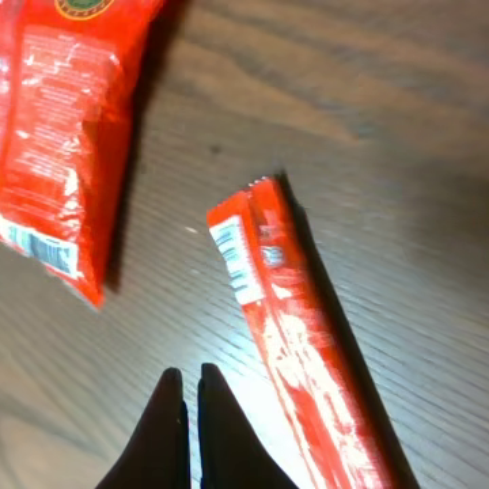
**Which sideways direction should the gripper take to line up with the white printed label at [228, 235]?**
right

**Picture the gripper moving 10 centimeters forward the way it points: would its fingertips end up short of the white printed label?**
no

